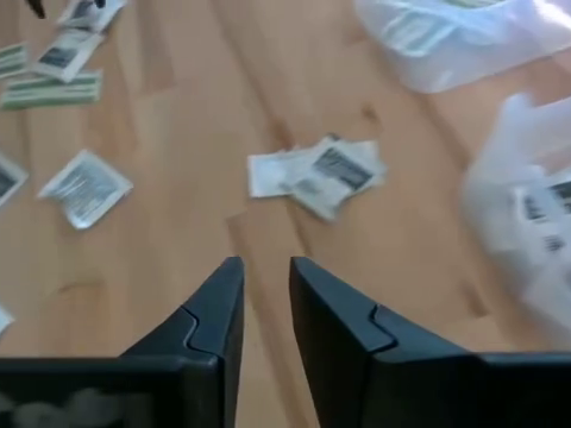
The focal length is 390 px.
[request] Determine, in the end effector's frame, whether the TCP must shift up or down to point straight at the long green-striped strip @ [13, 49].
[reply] up
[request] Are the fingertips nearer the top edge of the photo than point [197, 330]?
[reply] yes
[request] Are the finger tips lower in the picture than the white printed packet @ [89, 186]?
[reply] yes
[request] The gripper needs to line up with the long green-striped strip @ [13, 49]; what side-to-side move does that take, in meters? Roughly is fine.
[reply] left by 0.22
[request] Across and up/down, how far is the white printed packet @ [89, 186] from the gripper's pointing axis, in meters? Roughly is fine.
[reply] left by 0.12, then down by 0.03
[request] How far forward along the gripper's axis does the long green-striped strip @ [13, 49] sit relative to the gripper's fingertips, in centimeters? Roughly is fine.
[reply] 29
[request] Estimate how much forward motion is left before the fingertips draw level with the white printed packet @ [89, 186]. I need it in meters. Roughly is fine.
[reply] 0.18
